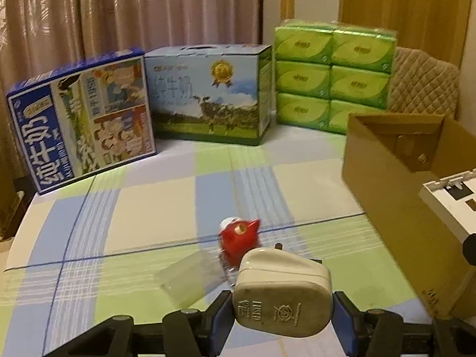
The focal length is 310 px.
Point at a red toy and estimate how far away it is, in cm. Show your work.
Position in the image: (239, 236)
Edges: (219, 242), (259, 242)
Apparent span = 259 − 219 = 40 px
Actual span ≈ 4.7 cm
Depth = focal length × actual span ÷ apparent span = 310 × 4.7 ÷ 40 = 36.4 cm
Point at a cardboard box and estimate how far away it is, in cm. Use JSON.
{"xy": [411, 229], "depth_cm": 36.0}
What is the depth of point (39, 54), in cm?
101.6
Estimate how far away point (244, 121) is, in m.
0.618
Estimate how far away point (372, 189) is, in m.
0.451
